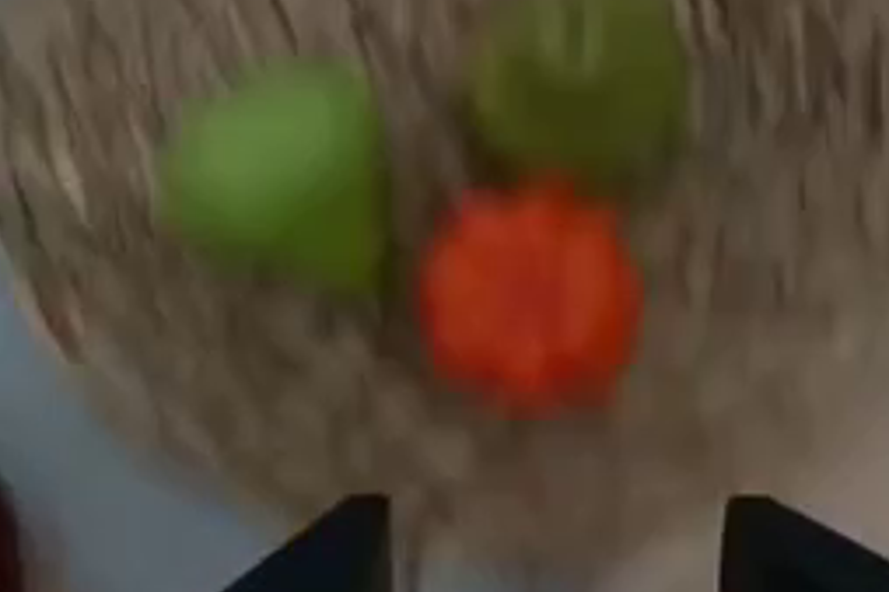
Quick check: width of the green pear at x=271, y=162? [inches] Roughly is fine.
Maybe 3 in.
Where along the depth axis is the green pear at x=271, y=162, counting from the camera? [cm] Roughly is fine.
Close to 36 cm.
